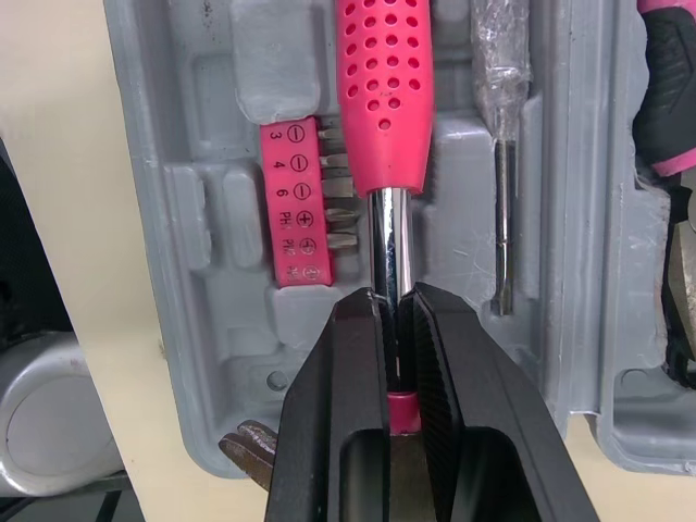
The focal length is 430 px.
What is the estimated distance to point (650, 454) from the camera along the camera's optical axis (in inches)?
5.11

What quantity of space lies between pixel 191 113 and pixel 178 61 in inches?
0.58

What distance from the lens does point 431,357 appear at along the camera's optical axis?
0.074m

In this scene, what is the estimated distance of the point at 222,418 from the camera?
5.50 inches

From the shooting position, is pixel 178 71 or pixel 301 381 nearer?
pixel 301 381

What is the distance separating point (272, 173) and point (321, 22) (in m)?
0.041

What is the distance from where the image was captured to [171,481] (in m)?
0.158

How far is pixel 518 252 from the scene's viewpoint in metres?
0.120

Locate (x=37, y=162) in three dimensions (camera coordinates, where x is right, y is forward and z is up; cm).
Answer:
(-9.9, 13.8, 3.3)

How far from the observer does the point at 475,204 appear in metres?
0.117

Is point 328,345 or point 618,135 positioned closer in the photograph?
point 328,345

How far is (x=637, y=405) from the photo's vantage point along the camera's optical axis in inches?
5.10

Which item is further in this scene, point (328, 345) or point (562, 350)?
point (562, 350)

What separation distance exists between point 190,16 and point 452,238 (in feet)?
0.315

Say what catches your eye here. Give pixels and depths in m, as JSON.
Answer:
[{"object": "hammer", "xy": [381, 88], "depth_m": 0.094}, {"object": "pink bit strip", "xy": [291, 202], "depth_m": 0.120}]

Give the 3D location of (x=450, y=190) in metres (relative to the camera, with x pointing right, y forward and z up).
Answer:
(0.028, 0.116, 0.020)

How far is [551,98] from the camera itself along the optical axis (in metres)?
0.107

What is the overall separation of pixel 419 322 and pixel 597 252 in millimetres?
63
